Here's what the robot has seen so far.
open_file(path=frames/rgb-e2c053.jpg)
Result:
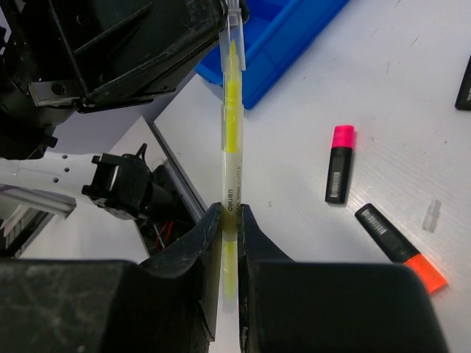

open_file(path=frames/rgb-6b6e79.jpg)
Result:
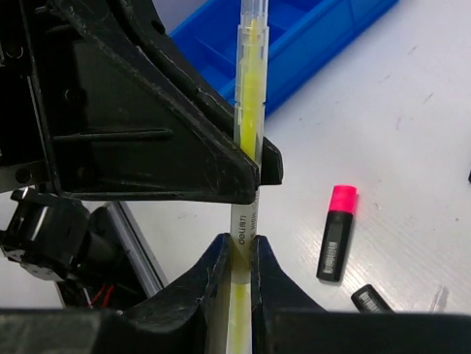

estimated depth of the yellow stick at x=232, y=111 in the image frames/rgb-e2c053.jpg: 4.9 inches
